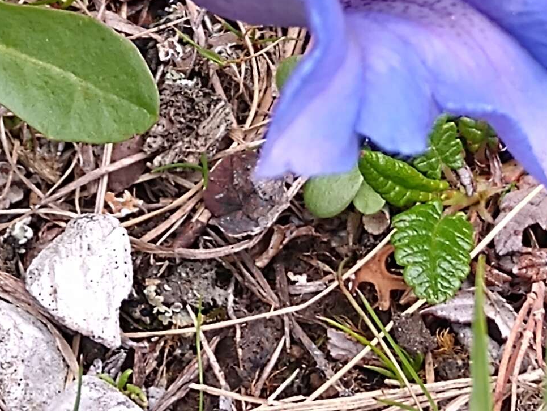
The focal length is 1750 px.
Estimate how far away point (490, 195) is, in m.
0.165
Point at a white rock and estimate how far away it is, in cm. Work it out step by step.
Pixel: (85, 276)
Opposite edges: (83, 334), (88, 215)
Size in the image = √((88 - 83)² + (334 - 215)²) = 119 px
Physical size ≈ 1.1 cm
Depth = focal length × physical size / size in the image = 1750 × 1.1 / 119 = 16.2 cm
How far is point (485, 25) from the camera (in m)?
0.121
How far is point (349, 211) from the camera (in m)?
0.168
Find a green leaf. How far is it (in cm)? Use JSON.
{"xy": [30, 59], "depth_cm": 15.1}
